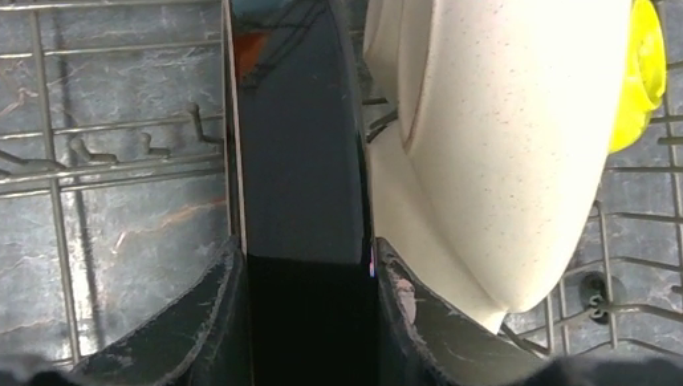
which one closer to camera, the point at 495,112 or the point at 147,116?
point at 495,112
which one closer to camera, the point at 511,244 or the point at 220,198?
point at 511,244
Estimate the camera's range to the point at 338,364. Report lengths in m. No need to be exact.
0.13
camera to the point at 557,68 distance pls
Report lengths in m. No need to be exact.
0.13
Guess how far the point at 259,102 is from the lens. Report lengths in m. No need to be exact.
0.14
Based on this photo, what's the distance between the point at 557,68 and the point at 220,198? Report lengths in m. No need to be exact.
0.24
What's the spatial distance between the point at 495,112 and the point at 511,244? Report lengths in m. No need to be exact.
0.03
